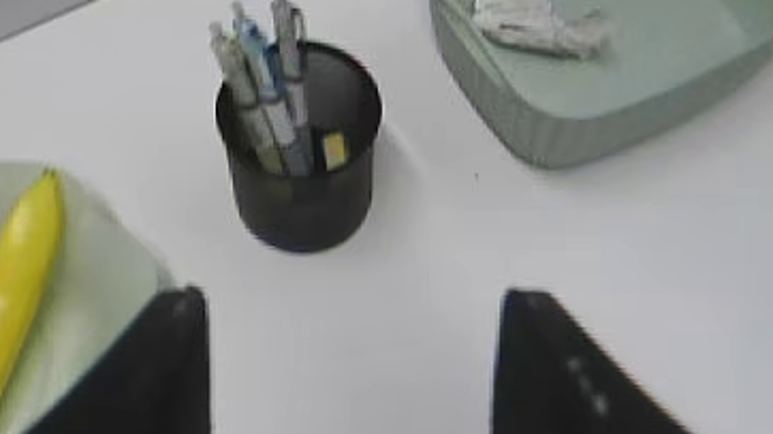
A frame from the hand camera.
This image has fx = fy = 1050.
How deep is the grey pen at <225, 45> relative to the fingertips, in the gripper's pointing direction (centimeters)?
about 37.6 centimeters
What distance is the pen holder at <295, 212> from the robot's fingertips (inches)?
about 16.6 inches
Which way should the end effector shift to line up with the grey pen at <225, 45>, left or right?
left
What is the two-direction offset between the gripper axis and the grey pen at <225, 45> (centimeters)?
left: 5.4 centimeters; down: 9.3 centimeters
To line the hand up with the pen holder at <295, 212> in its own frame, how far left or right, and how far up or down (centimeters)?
left: 2.1 centimeters; down: 18.5 centimeters
